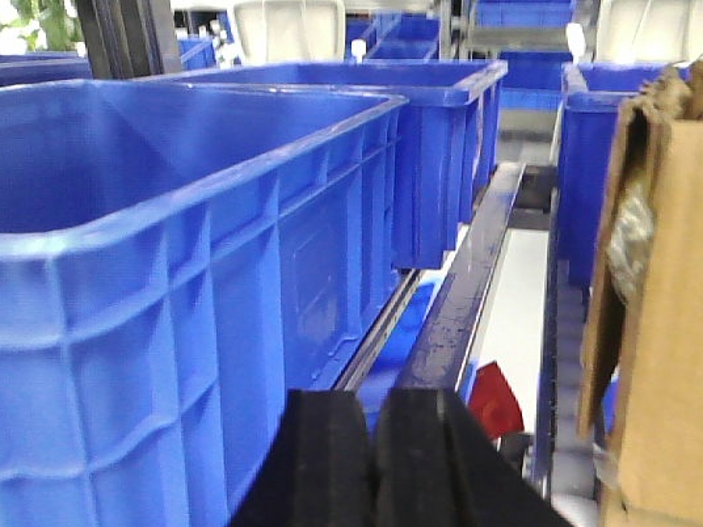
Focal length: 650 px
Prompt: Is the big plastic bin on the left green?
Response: No, it's blue.

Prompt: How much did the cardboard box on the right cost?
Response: The photo can't show what the box cost.

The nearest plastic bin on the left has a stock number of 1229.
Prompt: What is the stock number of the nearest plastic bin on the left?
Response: Its stock number is 1229.

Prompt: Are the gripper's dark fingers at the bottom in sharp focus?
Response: No, they're blurry.

Prompt: Can you tell how far the cardboard box seen at (698, 321) is from the camera in centimetres? Number only.
Response: 22.9

